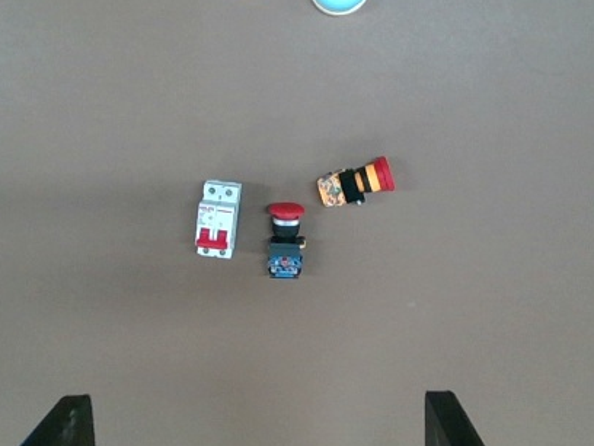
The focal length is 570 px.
Operator: Which one's further back, the surface at column 507, row 424 or the surface at column 83, row 0?
Robot: That would be the surface at column 507, row 424.
Operator: Estimate the distance between the camera and the surface at column 197, row 353.
Robot: 66.6 centimeters.
Operator: Range to the surface at column 152, row 73?
Robot: The camera is 59.6 centimeters from the surface at column 152, row 73.
Operator: What's the range from the camera to the surface at column 35, row 368?
Robot: The camera is 67.9 centimeters from the surface at column 35, row 368.
Operator: How far does the camera sit from the surface at column 29, row 305?
Robot: Its depth is about 66.1 centimeters.
Operator: Quick one: depth of the surface at column 373, row 31?
Robot: 57.7 centimeters.
Operator: Please determine how far apart the surface at column 29, row 305 and the surface at column 507, row 424 are.
Robot: approx 57.8 centimeters
Operator: how far apart the surface at column 197, row 353 and the surface at column 373, row 31
Robot: It comes to 41.2 centimeters.
